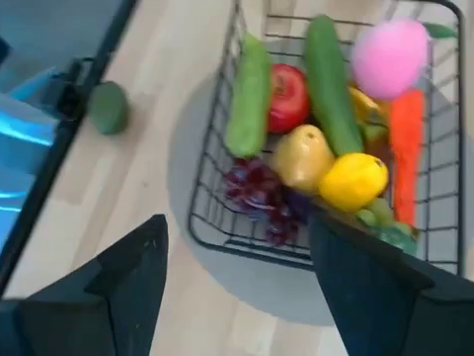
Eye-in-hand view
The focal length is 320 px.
| TCP lateral offset to the red tomato at column 288, row 97 (centimetres; use signs: + is right) | 8 |
| the red tomato at column 288, row 97 along-axis offset from the gripper tips (centimetres) | 27 |
| range to the orange carrot at column 405, row 148 from gripper tips (centimetres) | 28 |
